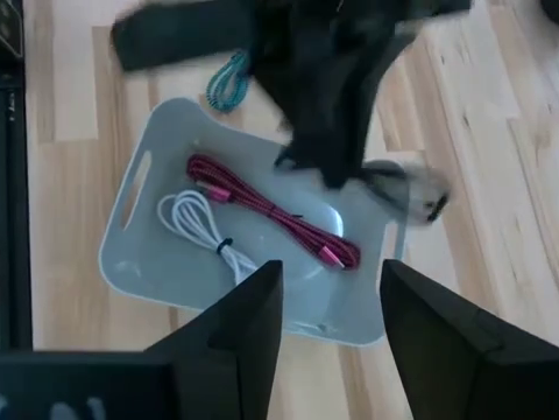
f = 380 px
Which one is less deep in the scene, the tray seen at x=147, y=274 or point x=516, y=144?
The tray seen at x=147, y=274.
depth check: point x=423, y=282 vs point x=306, y=376, which is farther
Point x=306, y=376.
Depth to point x=252, y=161, please.
12.9 inches.
What's the depth to point x=206, y=116?
11.5 inches.
Need depth of point x=207, y=240 from the camera.
12.8 inches.
